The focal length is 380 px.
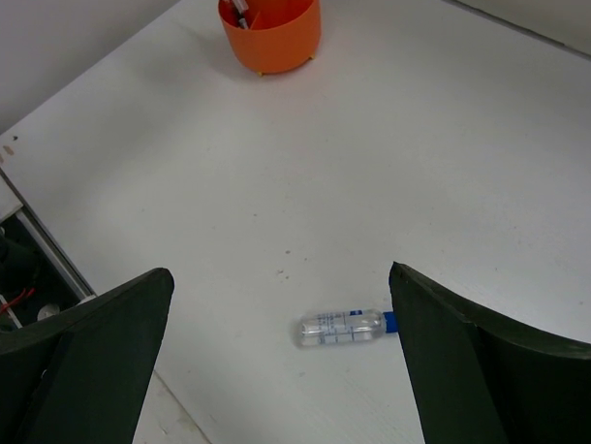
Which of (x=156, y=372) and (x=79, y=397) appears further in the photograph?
(x=156, y=372)

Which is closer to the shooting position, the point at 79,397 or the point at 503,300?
the point at 79,397

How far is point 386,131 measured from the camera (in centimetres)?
53.3

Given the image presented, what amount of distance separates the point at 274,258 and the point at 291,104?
24.7cm

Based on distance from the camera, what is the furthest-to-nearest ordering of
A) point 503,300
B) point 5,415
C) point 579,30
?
1. point 579,30
2. point 503,300
3. point 5,415

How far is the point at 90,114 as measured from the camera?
63.6 centimetres

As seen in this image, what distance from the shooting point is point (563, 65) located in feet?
1.765

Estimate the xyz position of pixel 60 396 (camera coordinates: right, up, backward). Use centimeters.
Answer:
(-4.9, -3.6, -7.8)

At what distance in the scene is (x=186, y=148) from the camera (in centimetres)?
57.2

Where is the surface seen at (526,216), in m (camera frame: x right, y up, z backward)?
(0.274, 0.006, -0.451)

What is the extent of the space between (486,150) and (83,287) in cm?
55.7

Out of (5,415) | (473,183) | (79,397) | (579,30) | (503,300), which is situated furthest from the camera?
(579,30)

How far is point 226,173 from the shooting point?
54.2 centimetres

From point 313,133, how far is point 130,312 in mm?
470

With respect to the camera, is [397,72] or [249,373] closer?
[249,373]

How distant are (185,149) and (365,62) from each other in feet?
1.010

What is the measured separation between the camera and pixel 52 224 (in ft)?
1.802

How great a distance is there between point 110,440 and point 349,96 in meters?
0.546

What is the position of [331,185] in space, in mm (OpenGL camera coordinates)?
(48, 48, -508)

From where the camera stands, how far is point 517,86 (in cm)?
53.3

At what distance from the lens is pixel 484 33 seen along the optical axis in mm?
585

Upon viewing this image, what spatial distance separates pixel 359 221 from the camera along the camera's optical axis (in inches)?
18.86

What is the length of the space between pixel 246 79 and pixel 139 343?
0.567 metres
